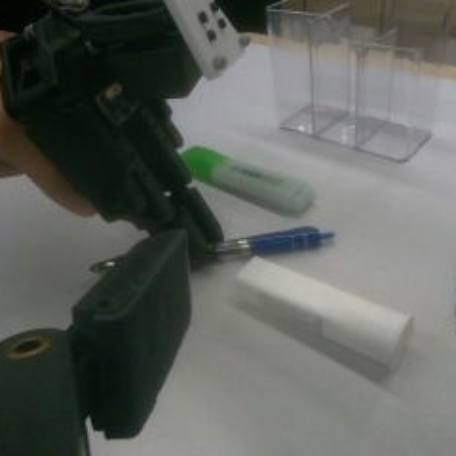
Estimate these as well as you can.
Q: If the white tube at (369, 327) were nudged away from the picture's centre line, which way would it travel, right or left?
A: right
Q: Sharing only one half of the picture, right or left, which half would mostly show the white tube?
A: right
